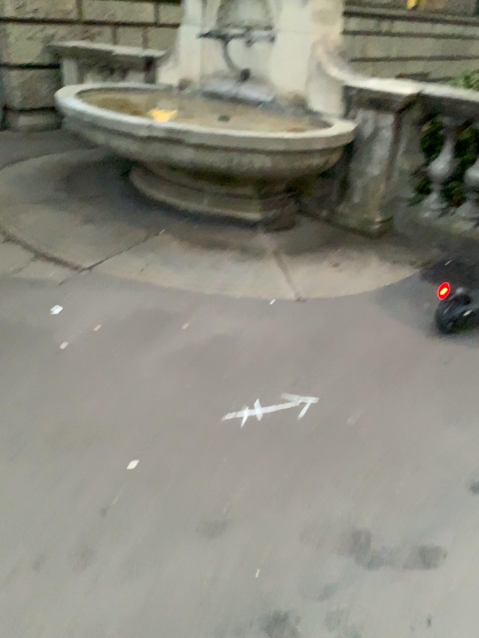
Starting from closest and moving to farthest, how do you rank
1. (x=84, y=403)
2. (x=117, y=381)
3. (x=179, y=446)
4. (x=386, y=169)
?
1. (x=179, y=446)
2. (x=84, y=403)
3. (x=117, y=381)
4. (x=386, y=169)

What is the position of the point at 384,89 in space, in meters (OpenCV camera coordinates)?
(0.99, -1.52, 3.59)

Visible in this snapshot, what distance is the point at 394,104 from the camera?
12.1 ft

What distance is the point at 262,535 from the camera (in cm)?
168

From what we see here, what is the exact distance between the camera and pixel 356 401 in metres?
2.35

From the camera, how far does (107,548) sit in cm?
159

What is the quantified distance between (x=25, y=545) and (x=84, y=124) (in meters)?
3.20

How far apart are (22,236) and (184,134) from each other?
1440 millimetres

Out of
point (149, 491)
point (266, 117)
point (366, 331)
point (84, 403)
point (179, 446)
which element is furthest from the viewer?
point (266, 117)

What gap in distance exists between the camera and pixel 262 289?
330 centimetres

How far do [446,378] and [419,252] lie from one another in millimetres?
1696

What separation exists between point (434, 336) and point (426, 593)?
1.62 m

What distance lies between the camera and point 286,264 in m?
3.66

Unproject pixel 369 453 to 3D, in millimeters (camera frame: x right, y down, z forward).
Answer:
(511, 554, 2059)

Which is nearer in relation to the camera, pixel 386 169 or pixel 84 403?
pixel 84 403

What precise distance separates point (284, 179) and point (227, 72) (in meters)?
1.62

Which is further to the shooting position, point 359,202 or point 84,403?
point 359,202

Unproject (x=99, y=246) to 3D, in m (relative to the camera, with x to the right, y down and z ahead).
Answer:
(-0.99, -0.47, 3.77)

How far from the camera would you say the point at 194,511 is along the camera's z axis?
5.72ft

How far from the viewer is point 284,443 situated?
2.07 m

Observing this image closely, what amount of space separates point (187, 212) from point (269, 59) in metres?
1.40

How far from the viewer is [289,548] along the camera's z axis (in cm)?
164

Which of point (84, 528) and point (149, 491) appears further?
point (149, 491)
